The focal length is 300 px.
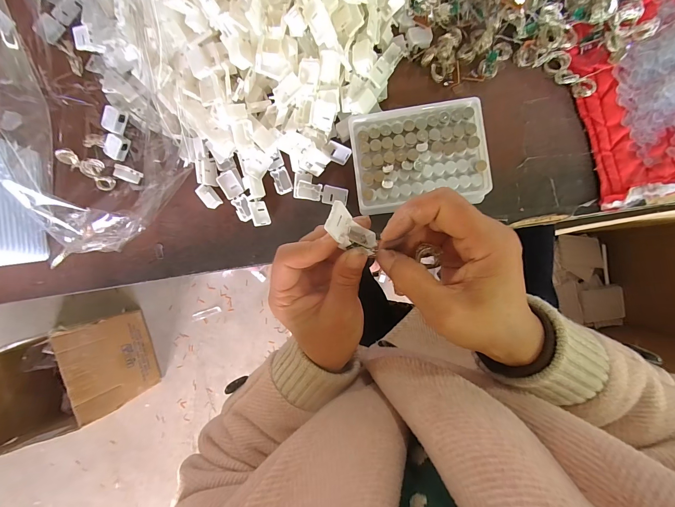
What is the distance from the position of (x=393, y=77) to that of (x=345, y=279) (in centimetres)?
25.2

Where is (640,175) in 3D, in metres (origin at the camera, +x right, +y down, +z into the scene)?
(0.312, -0.080, 0.313)

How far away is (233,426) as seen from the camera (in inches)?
11.39

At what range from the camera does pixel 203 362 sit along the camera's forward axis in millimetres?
1094

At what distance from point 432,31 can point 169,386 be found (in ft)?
4.21

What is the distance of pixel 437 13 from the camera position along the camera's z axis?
31.2 cm

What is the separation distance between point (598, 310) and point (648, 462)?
1039 millimetres

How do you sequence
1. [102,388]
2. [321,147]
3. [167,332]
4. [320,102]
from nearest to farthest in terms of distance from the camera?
1. [320,102]
2. [321,147]
3. [102,388]
4. [167,332]

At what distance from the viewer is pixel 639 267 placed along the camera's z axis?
2.736 feet

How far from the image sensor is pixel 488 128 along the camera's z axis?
33.0 cm

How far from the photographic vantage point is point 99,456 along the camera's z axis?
113.8 centimetres

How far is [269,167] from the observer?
0.33 m

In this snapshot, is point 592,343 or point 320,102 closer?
point 592,343

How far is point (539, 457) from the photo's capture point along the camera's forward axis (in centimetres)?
16.4

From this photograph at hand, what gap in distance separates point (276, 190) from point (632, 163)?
37.1 centimetres

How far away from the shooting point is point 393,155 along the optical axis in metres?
0.30

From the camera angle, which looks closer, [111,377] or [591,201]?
[591,201]

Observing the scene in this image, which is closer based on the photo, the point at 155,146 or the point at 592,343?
the point at 592,343

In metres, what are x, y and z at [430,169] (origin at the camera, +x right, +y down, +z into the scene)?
(0.093, -0.083, 0.303)

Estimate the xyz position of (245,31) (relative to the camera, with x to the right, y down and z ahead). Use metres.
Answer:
(-0.083, -0.201, 0.275)

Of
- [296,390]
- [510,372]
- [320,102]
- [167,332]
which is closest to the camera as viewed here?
[510,372]

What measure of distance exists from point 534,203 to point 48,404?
1.45 m

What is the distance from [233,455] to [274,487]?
0.350ft
